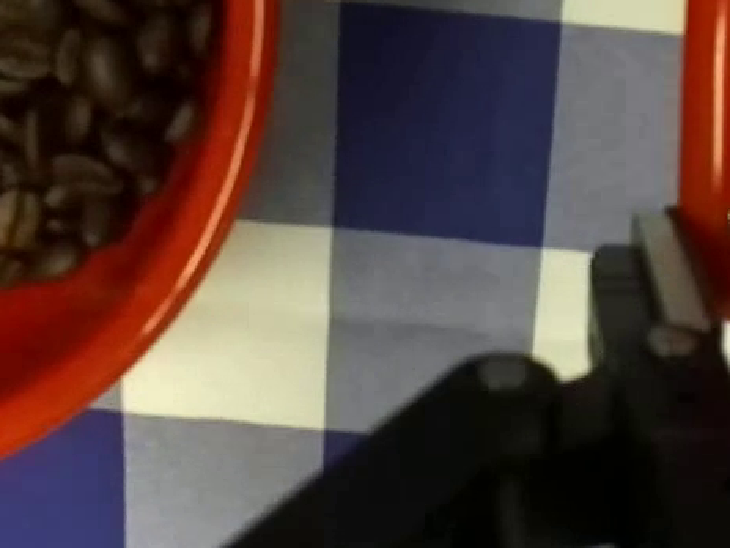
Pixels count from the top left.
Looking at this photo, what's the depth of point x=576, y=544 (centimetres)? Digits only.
12.5
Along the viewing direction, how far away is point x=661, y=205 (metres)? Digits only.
0.209
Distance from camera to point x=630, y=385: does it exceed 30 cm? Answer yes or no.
No.
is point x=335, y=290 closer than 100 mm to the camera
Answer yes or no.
No.
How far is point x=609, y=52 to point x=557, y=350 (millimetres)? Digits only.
59
